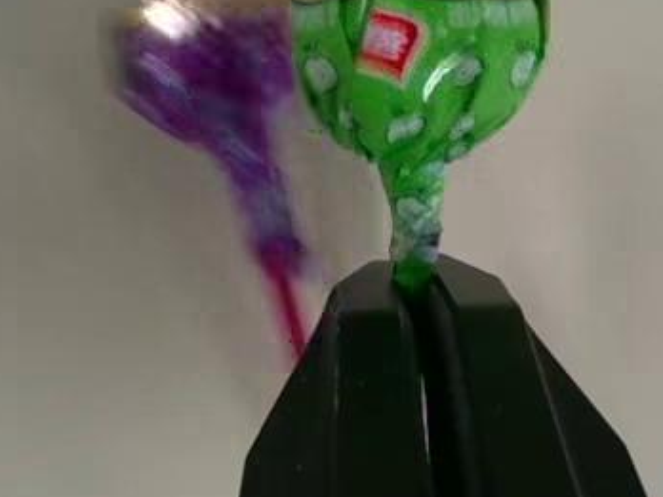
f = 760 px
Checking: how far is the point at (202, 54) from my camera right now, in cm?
About 9.9 centimeters.
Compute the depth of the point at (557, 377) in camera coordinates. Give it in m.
About 0.069 meters.
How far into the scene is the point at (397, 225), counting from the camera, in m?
About 0.088 meters.
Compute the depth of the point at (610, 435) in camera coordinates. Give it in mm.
About 65 millimeters.
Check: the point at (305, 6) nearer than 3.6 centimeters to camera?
Nope.
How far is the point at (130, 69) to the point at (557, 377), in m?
About 0.067 meters.
